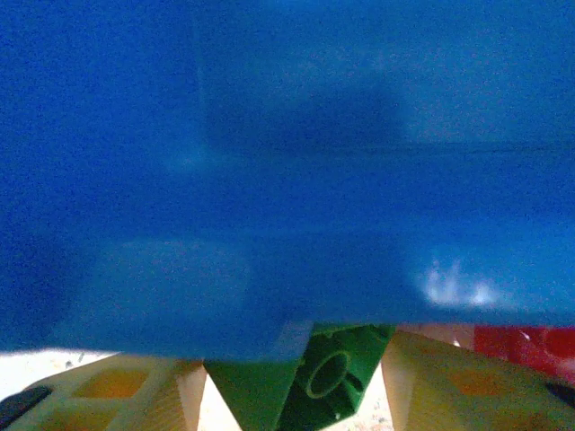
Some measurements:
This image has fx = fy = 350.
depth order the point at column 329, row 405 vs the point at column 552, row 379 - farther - the point at column 329, row 405
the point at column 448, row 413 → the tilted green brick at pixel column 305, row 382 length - 1.1 inches
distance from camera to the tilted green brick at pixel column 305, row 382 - 2.9 inches
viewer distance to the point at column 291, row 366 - 2.7 inches
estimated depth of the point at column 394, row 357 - 3.3 inches
